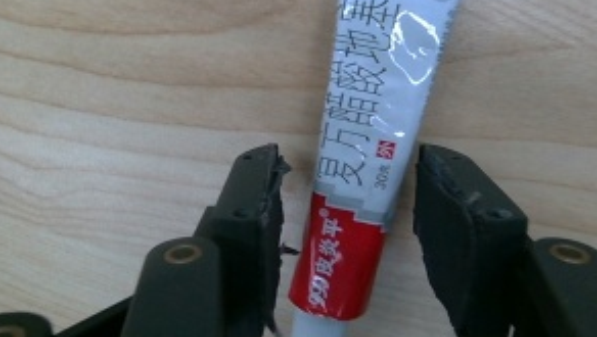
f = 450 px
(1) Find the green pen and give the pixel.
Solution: I can't tell, because I don't see any green pen.
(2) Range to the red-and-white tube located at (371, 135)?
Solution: 94 millimeters
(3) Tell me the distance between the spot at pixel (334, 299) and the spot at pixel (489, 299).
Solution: 40 millimeters
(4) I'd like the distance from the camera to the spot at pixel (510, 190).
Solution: 112 millimeters
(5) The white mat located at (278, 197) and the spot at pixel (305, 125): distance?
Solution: This photo doesn't show any white mat.
